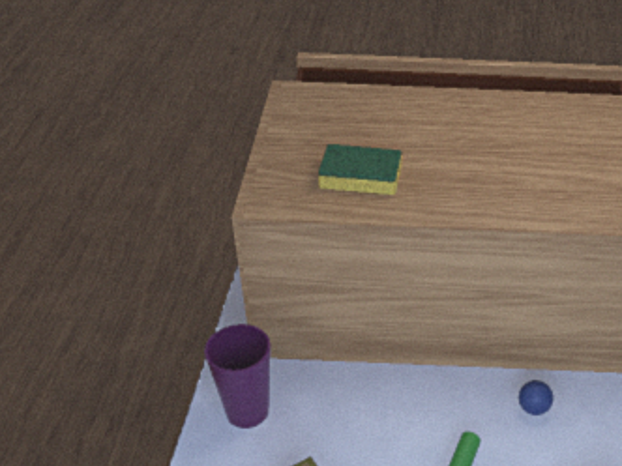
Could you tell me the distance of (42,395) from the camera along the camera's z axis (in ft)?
6.51

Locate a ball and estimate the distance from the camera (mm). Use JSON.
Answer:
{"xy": [536, 397], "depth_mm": 1084}

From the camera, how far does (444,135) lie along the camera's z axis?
1170 millimetres

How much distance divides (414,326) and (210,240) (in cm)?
124.8

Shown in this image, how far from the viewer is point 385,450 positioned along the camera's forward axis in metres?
1.09

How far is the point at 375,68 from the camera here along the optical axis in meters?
1.36

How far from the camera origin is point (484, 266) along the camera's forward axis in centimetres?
106.2

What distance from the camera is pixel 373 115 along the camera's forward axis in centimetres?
121.3

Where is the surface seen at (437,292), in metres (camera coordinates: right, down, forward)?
(0.151, 0.072, 1.099)

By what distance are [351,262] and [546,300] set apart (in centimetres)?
23.8

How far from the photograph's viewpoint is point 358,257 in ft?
3.53

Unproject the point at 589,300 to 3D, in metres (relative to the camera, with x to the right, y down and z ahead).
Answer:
(0.331, 0.080, 1.076)

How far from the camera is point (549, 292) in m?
1.08
